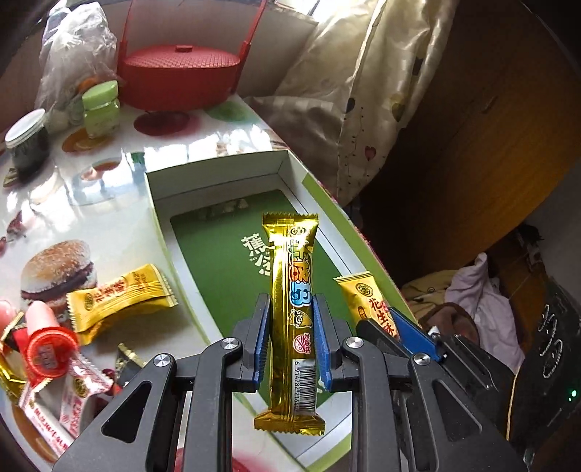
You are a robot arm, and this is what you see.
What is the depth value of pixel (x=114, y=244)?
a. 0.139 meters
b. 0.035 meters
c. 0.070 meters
a
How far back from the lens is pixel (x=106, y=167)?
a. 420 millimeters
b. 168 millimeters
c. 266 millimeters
b
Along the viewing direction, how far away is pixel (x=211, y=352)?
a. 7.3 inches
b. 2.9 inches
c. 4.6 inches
b
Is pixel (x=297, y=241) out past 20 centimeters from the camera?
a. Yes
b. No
b
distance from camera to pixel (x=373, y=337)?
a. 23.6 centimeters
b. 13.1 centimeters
b
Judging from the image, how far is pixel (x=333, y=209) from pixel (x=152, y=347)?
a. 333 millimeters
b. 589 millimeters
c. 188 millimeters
c
